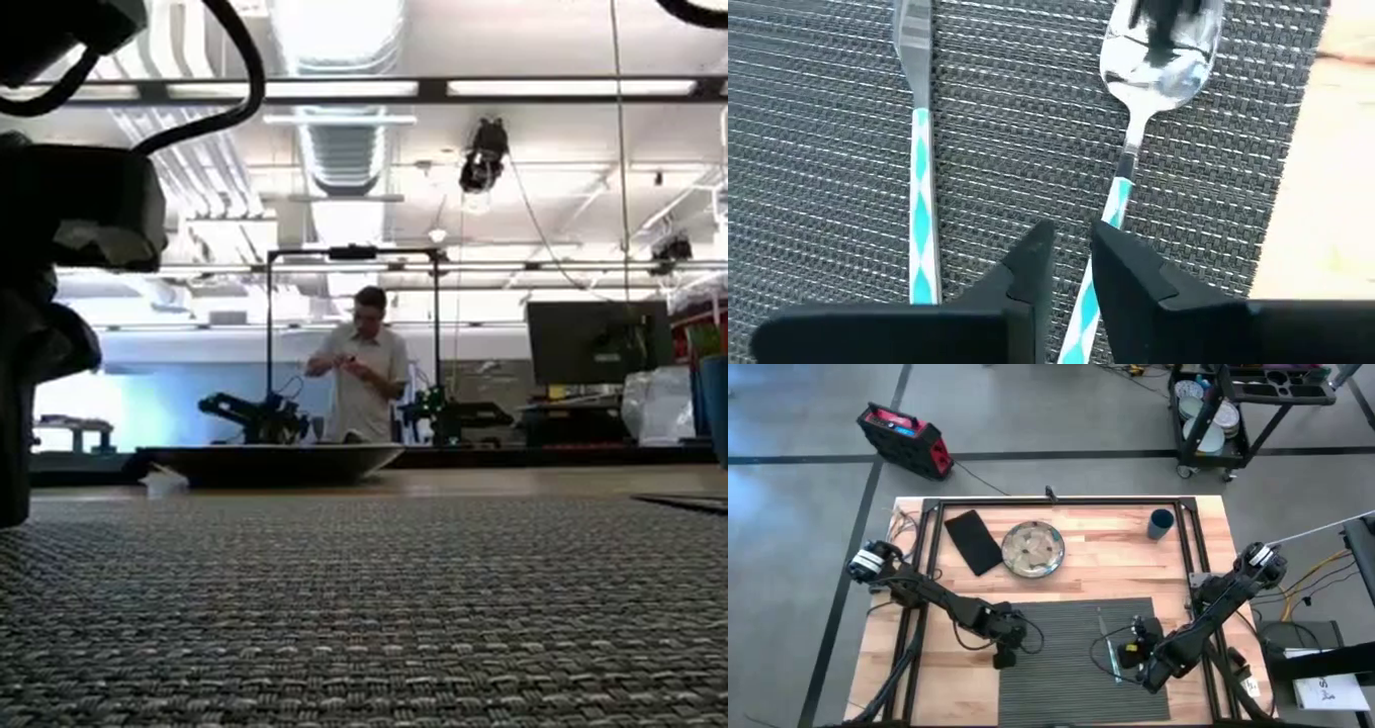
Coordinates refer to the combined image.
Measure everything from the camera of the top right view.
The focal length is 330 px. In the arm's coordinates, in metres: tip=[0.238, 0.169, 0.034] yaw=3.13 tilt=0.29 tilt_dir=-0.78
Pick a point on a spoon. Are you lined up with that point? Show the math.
Spoon: pixel (1158, 61)
Going straight down, the gripper lands at: (1092, 207)
Offset right in the image ≈ 0.026 m
Offset up in the image ≈ 0.063 m
Image right, in the arm's axes = (cos(yaw), sin(yaw)) = (cos(3.13), sin(3.13)) = (-1.000, 0.012)
Image up, in the arm's axes = (-sin(yaw), cos(yaw)) = (-0.012, -1.000)
Move = offset right × image right + offset up × image up = 0.026 × (-1.000, 0.012) + 0.063 × (-0.012, -1.000) = (-0.027, -0.063) m
Target = tip + move = (0.238, 0.169) + (-0.027, -0.063) = (0.211, 0.106) m
Distance to move = √((-0.027)² + (-0.063)²) = 0.069 m
Lined up (within 0.02 m)? 0.069 ≥ 0.02, so no
